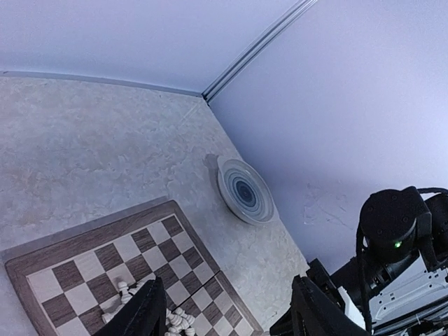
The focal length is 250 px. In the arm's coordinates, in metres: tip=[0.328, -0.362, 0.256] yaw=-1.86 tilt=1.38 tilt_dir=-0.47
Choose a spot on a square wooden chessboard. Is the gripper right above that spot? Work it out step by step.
Square wooden chessboard: at (64, 281)
Spot straight below the gripper: (86, 332)
Error right in the picture ≈ -0.043 m
Error up in the picture ≈ 0.044 m
Picture right, in the arm's axes = (cos(yaw), sin(yaw)) = (cos(-1.86), sin(-1.86)) = (-0.285, -0.958)
Picture up, in the arm's axes = (-sin(yaw), cos(yaw)) = (0.958, -0.285)
Move = error right · picture right + error up · picture up = -0.043 · (-0.285, -0.958) + 0.044 · (0.958, -0.285) = (0.054, 0.029) m
Target = tip + move = (0.328, -0.362) + (0.054, 0.029) = (0.382, -0.333) m
Distance to move = √(0.054² + 0.029²) = 0.061 m
Lined up (within 0.02 m)? 0.061 ≥ 0.02, so no
